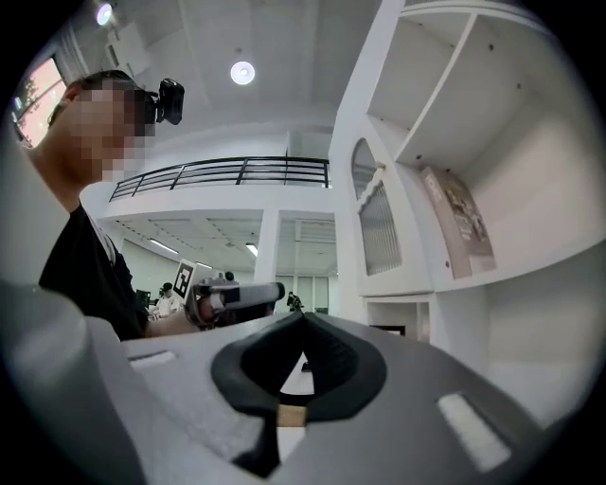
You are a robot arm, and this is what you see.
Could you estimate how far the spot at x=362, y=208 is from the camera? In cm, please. roughly 51 cm
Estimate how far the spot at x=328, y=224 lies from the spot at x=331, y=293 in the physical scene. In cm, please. roughly 400 cm
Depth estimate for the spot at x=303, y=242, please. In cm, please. roughly 336 cm
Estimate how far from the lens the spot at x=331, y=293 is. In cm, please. roughly 573 cm
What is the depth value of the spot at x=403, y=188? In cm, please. roughly 28 cm
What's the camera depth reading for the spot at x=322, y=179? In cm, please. roughly 246 cm
